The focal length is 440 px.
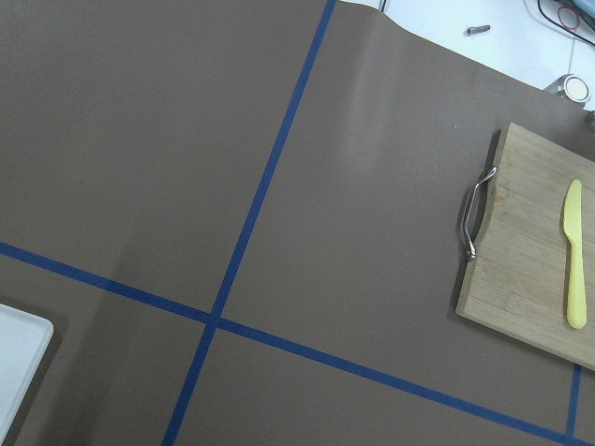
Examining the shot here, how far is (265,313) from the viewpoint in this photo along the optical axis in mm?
425

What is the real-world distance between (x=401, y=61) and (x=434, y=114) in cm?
7.5

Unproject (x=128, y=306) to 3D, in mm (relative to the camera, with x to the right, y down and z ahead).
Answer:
(-155, 77, 401)

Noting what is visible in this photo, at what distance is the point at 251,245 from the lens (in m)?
0.437

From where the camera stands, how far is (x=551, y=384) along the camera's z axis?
0.472 metres

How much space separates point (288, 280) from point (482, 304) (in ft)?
0.679

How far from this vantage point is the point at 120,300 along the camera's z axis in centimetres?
40.1

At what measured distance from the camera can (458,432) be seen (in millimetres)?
439

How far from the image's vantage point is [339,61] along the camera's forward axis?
504mm

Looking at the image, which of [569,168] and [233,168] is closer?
[233,168]

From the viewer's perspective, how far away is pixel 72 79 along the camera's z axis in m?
0.435

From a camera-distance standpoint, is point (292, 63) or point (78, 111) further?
point (292, 63)

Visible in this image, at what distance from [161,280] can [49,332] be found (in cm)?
10.3

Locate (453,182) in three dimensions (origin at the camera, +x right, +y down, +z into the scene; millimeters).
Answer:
(180, -47, 501)

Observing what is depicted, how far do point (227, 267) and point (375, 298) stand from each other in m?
0.155

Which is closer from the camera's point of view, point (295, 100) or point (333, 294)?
point (333, 294)

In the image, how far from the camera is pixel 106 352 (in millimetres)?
389

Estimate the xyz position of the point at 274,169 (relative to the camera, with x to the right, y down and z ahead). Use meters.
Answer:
(-0.025, -0.057, 0.459)

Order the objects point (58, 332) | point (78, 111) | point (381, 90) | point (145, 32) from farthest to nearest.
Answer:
point (381, 90) → point (145, 32) → point (78, 111) → point (58, 332)

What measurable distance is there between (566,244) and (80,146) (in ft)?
1.746

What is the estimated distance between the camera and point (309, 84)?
19.26 inches

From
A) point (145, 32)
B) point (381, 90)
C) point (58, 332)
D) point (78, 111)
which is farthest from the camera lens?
point (381, 90)

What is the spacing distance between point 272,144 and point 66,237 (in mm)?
219
